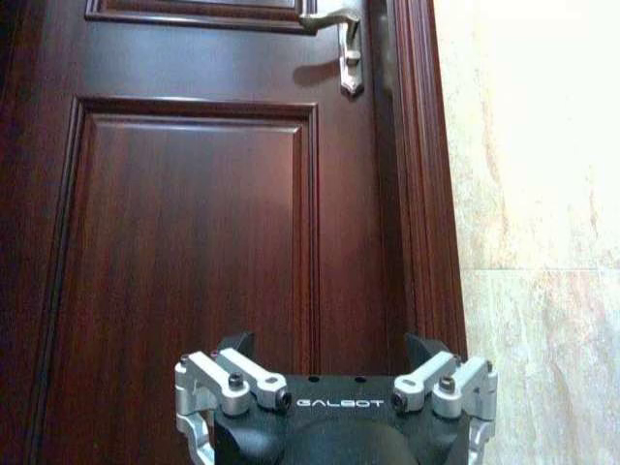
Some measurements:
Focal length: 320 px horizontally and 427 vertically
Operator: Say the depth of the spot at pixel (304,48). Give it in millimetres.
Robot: From where the picture was taken, the spot at pixel (304,48) is about 641 millimetres away.
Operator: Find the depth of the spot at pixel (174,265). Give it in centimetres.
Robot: The depth of the spot at pixel (174,265) is 53.8 centimetres.
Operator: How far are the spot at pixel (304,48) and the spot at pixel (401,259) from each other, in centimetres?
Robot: As the crow flies, the spot at pixel (304,48) to the spot at pixel (401,259) is 38.0 centimetres.
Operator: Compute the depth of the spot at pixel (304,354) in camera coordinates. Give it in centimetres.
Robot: The spot at pixel (304,354) sits 53.2 centimetres from the camera.
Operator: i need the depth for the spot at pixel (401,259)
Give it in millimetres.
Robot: Looking through the camera, the spot at pixel (401,259) is about 498 millimetres away.
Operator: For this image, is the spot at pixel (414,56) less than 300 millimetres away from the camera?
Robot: nope
